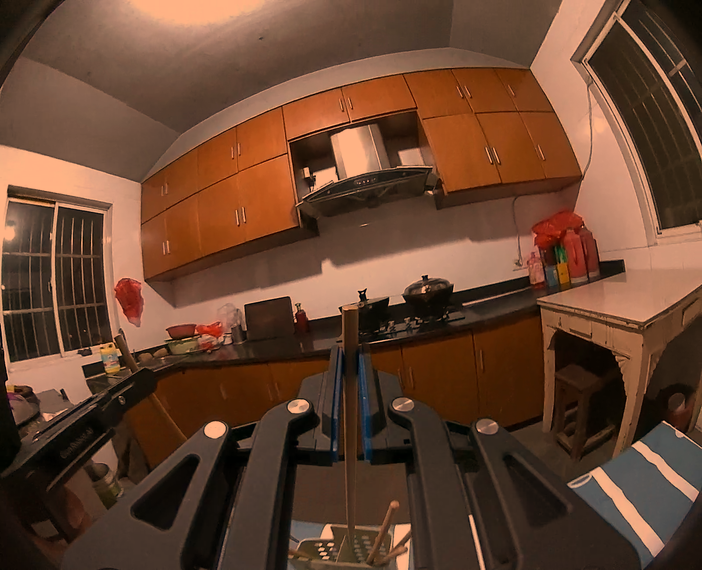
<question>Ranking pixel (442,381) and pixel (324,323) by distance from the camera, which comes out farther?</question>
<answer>Pixel (324,323).</answer>
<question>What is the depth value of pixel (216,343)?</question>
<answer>2.02 metres.</answer>
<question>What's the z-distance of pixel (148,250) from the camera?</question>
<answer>1.93 metres.</answer>
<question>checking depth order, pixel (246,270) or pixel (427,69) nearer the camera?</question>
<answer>Pixel (427,69).</answer>
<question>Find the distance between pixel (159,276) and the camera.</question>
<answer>1.98 metres.</answer>
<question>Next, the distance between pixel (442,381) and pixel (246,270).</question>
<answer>1.69 metres.</answer>
